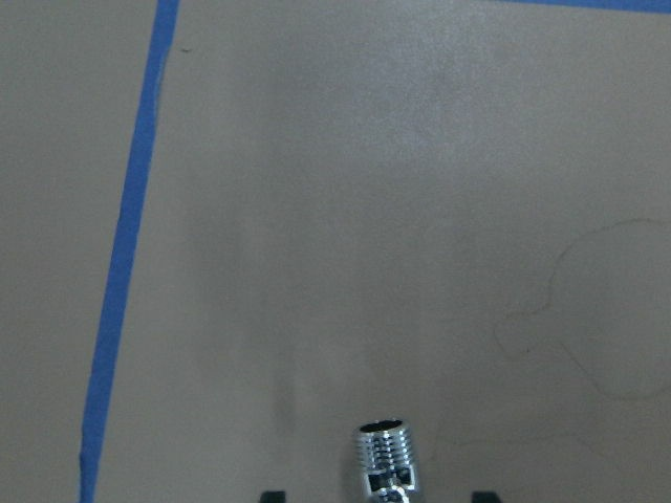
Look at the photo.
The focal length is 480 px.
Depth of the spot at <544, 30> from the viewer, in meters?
around 0.201 meters
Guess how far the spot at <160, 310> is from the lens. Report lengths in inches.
around 7.9 inches
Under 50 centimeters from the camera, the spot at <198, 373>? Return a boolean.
true
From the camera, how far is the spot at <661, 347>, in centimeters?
around 18.7 centimeters
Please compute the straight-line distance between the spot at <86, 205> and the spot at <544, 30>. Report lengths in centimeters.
around 20.7 centimeters
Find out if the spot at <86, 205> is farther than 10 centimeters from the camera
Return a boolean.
true
